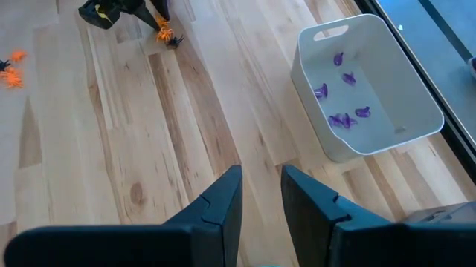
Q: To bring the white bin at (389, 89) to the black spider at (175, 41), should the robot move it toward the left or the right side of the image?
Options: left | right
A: left
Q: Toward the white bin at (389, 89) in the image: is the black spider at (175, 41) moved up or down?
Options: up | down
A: down
